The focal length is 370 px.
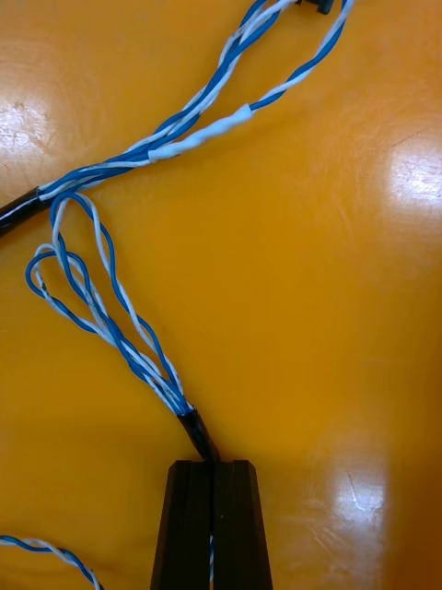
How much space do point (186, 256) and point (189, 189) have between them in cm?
1.6

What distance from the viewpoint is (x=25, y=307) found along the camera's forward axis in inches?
3.57

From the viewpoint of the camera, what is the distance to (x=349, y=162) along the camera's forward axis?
8.4 cm

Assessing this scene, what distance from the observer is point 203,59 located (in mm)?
79

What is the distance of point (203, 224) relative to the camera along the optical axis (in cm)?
8.7

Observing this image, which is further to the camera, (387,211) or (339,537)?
(339,537)

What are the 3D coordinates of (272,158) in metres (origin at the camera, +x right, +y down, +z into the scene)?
(0.014, -0.031, 0.084)

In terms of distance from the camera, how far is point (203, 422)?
98 mm

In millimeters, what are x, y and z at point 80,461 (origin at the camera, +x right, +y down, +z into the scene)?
(-37, 46, 100)

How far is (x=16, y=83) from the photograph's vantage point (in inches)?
3.15

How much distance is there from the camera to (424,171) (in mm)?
85

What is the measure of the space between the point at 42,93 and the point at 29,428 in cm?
8.4

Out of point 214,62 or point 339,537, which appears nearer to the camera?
point 214,62

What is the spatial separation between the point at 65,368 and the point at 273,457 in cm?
6.1

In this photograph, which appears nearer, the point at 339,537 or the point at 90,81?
the point at 90,81

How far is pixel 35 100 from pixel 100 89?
0.01m

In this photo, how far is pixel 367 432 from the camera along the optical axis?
9.9 cm

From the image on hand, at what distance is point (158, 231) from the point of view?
0.286ft

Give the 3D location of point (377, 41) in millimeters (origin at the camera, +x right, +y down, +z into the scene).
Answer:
(36, -55, 79)

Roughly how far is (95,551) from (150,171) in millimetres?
109

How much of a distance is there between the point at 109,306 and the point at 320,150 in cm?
6.3
